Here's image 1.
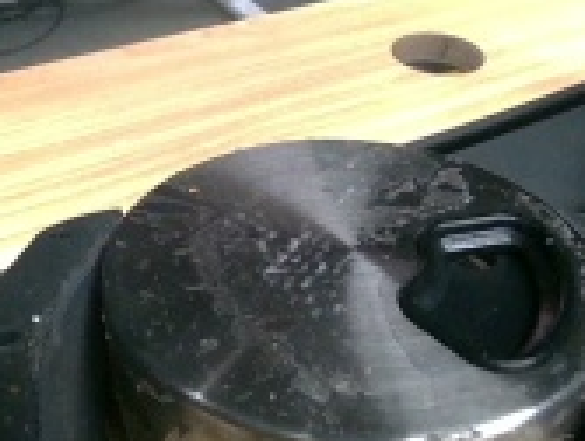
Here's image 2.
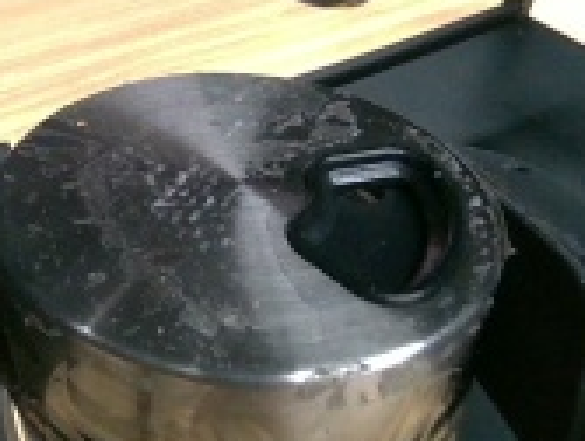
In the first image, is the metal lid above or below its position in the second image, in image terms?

Below.

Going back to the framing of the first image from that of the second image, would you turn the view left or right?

Left.

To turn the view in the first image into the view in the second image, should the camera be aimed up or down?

Down.

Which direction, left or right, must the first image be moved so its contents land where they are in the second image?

Left.

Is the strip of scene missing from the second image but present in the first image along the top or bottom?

Top.

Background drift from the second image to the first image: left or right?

Right.

